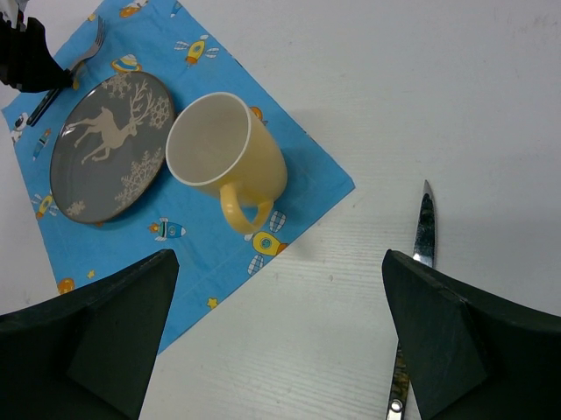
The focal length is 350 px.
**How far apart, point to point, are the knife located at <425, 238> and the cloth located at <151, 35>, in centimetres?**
46.4

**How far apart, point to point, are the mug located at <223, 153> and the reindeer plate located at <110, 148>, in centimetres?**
22.6

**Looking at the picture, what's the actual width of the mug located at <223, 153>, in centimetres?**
7.0

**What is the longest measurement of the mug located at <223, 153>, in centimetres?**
11.2

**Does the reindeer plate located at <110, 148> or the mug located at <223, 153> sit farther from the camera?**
reindeer plate

